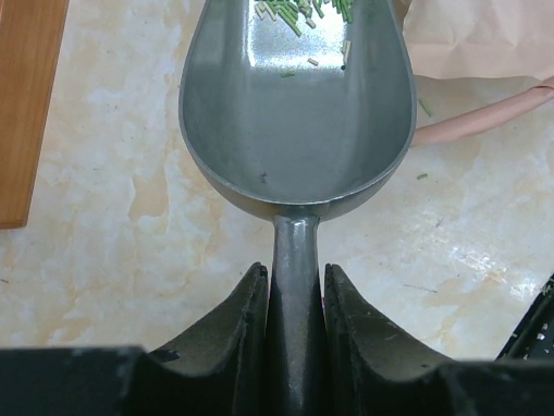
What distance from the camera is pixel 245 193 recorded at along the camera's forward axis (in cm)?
13.1

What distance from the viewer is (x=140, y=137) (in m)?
0.294

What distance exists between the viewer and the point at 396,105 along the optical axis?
0.153 m

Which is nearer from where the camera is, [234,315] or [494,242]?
[234,315]

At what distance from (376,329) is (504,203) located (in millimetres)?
191

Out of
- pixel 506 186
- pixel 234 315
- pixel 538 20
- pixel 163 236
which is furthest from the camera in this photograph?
pixel 163 236

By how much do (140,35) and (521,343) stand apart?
0.311 meters

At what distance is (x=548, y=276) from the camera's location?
238 mm

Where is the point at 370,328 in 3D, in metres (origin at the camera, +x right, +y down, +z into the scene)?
(0.020, 0.026, 0.091)

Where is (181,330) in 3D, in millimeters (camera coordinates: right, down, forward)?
(-65, 84, 291)

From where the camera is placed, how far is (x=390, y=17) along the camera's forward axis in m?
0.161

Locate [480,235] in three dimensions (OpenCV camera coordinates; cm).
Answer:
(12.1, 1.6, 24.6)

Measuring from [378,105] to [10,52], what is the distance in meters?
0.236

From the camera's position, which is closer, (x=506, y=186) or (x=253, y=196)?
(x=253, y=196)

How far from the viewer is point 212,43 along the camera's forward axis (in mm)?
169

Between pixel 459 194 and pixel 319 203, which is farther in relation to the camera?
pixel 459 194

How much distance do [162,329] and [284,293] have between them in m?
0.197

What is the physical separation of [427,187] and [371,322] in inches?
6.96

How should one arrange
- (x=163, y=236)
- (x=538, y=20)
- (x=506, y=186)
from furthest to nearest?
(x=163, y=236), (x=506, y=186), (x=538, y=20)

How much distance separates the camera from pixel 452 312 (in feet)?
0.822

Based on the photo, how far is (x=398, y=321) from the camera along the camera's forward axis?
25.8 centimetres

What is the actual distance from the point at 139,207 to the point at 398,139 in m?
0.204

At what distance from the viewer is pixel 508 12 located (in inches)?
6.45
